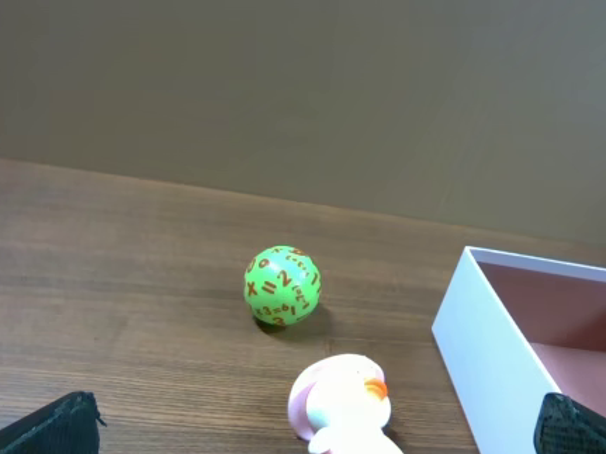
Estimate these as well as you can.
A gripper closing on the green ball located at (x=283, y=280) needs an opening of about 6.0 cm.
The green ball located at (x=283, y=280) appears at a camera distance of 35.2 cm.
